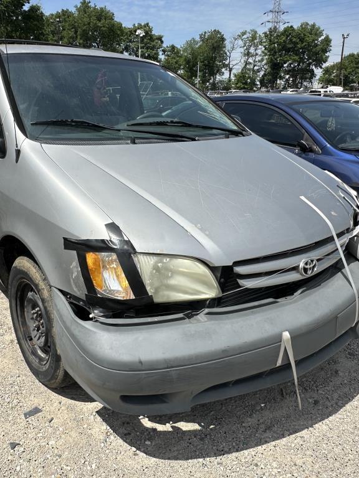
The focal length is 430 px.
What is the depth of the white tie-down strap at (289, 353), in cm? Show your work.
Edges: (284, 330), (299, 410)
Real size ≈ 35.6 cm
Apparent size = √((299 - 284)² + (410 - 330)²) = 81 px
Depth = focal length · real size / apparent size = 430 · 35.6 / 81 = 189.0 cm
